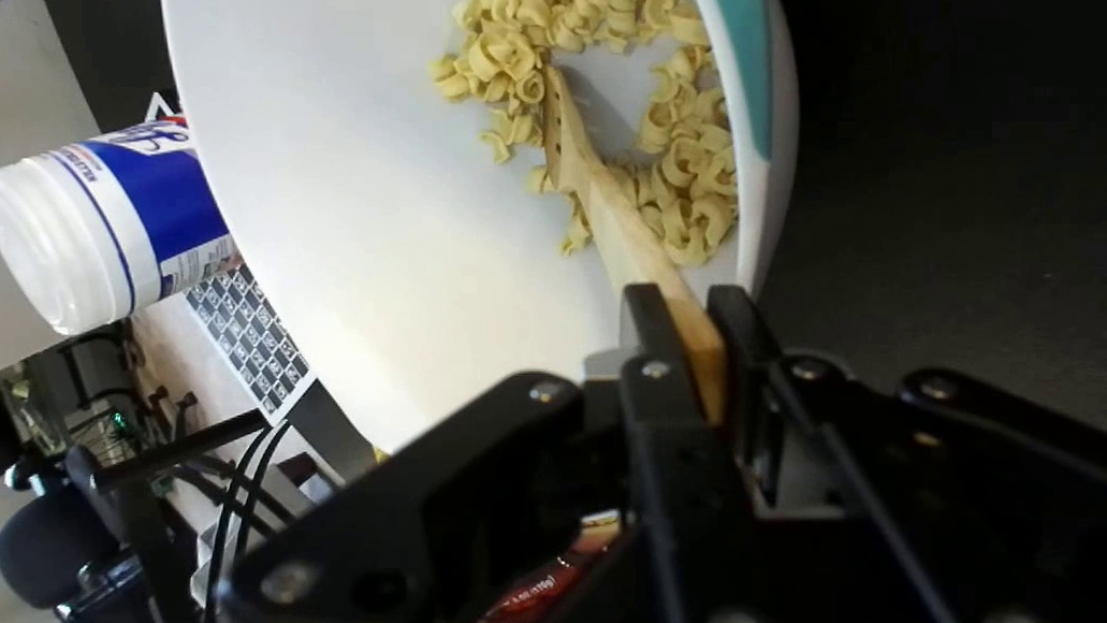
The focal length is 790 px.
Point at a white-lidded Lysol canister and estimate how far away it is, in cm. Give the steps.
Location: (116, 214)
Opposite edges: (74, 143), (141, 310)
Size in pixels = sqrt((141 - 74)^2 + (310 - 143)^2) = 180 px
Physical size ≈ 10.3 cm
Distance from the camera = focal length * physical size / size in pixels = 790 * 10.3 / 180 = 45.2 cm
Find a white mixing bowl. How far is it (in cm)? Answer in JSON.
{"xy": [341, 95], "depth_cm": 38.9}
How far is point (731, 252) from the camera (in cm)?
34.4
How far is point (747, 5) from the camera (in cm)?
16.9
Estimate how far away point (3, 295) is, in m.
0.963
